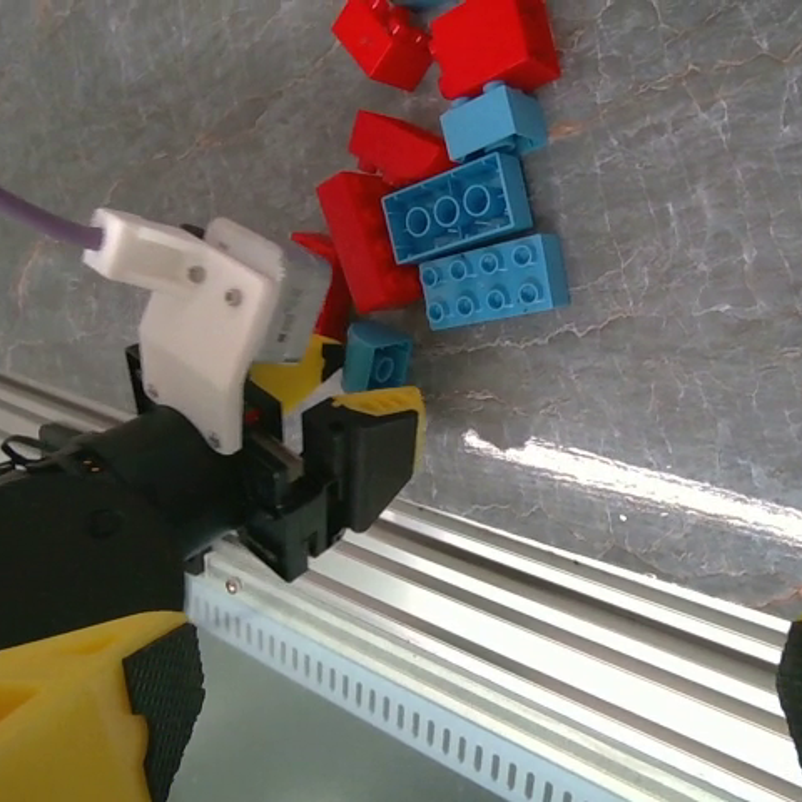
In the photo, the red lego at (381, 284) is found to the left of the gripper.
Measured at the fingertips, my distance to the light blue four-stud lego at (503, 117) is 8.5 inches.
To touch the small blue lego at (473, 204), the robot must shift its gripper 0.2 inches left, 0.9 inches up and 8.7 inches forward.
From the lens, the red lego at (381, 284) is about 11.9 inches away.
